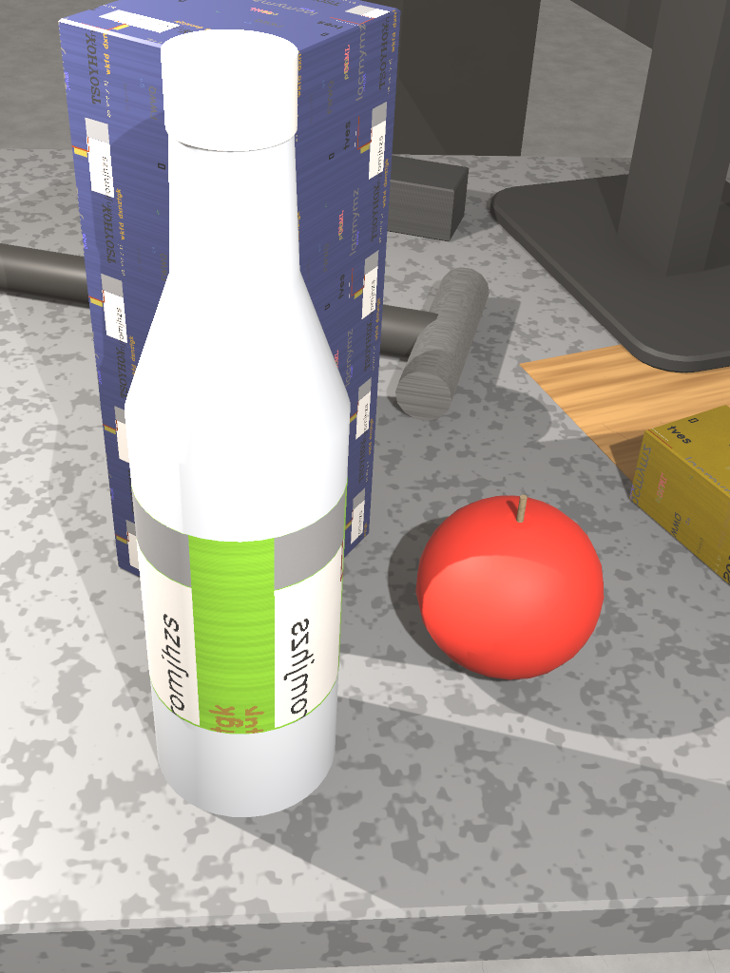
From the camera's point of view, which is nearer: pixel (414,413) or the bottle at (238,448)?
bottle at (238,448)
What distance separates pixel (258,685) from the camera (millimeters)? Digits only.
339
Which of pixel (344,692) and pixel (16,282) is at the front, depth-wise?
pixel (344,692)
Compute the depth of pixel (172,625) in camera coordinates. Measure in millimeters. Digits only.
332
